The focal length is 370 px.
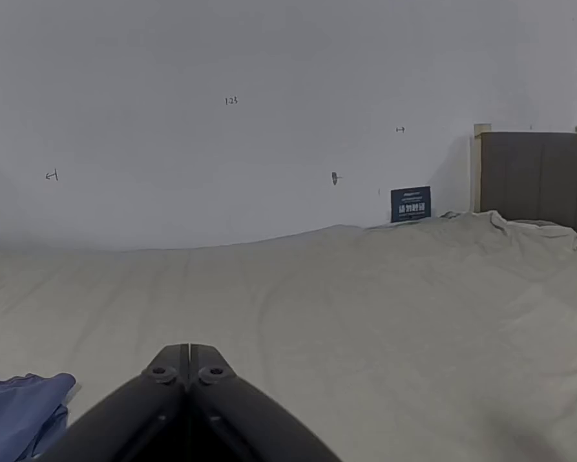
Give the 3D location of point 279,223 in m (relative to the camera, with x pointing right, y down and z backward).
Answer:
(-0.030, -0.024, -1.262)

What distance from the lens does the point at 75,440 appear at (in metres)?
0.057

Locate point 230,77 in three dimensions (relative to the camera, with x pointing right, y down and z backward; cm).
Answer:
(-17.5, -50.0, -111.6)

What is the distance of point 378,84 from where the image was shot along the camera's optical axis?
1.232 meters

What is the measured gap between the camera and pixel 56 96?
0.993 m

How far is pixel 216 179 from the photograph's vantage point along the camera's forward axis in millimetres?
1180

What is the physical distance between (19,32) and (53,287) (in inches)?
36.71

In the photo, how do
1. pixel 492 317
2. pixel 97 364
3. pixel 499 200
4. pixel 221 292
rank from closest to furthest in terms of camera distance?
pixel 97 364
pixel 492 317
pixel 221 292
pixel 499 200

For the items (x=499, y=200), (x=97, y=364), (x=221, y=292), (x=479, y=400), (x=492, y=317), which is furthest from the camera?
(x=499, y=200)

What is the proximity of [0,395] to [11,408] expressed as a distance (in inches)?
1.25

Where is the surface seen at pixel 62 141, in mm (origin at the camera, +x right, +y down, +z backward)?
(-750, -295, -1034)

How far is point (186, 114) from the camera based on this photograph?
1111mm

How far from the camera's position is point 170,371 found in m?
0.089

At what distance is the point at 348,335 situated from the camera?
1.970 feet

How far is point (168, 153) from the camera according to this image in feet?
3.695

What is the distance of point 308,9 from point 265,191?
0.654 m

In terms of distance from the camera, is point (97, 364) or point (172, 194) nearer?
point (97, 364)

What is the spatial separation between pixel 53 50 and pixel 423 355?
4.392 ft

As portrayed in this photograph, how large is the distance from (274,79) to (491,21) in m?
1.035

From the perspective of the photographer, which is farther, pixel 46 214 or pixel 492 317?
pixel 46 214

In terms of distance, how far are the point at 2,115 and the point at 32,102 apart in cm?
13.6

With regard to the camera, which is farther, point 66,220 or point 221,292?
point 66,220

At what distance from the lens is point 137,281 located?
830 mm
